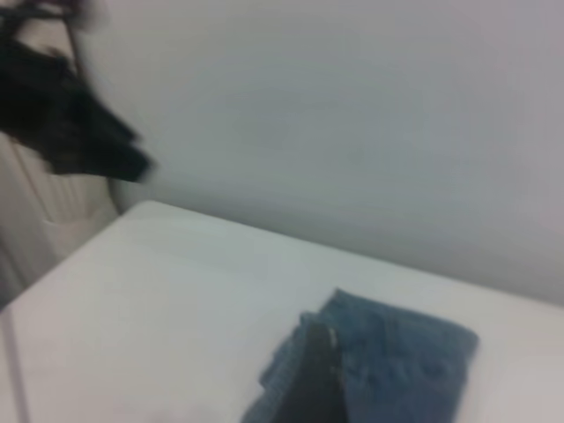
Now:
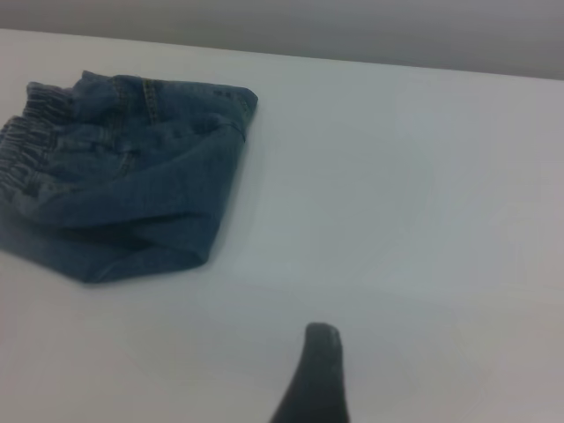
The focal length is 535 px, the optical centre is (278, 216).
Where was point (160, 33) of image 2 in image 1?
[397, 248]
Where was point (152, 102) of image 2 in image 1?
[389, 336]
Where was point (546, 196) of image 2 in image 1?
out of view
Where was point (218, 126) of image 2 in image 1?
[445, 373]
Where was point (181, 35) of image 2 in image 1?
[414, 252]
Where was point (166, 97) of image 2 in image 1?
[401, 333]
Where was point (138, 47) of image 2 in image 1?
[379, 263]
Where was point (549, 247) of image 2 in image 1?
out of view
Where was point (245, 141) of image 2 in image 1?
[466, 386]
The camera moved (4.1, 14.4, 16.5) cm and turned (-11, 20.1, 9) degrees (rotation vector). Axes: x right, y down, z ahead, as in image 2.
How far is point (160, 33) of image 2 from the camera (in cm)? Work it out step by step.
In image 1: (397, 248)
Lens distortion: small
Without the rotation = (397, 248) rotated by (11, -20.1, -9) degrees = (203, 140)
Shift in y = 140 - 33 = 107 px
Pixels from centre = 140 - 216 = -76 px
Depth = (focal length × move down - pixels from centre × move ahead) / shift = (535 × 14.4 - (-76) × 16.5) / 107 = (7704 - (-1254)) / 107 = 8958 / 107 = 83.7 cm
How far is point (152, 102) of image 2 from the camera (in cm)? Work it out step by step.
In image 1: (389, 336)
Lens distortion: small
Without the rotation = (389, 336) rotated by (11, -20.1, -9) degrees = (208, 226)
Shift in y = 226 - 102 = 124 px
Pixels from centre = 226 - 216 = 10 px
Depth = (focal length × move down - pixels from centre × move ahead) / shift = (535 × 14.4 - 10 × 16.5) / 124 = (7704 - 165) / 124 = 7539 / 124 = 60.8 cm
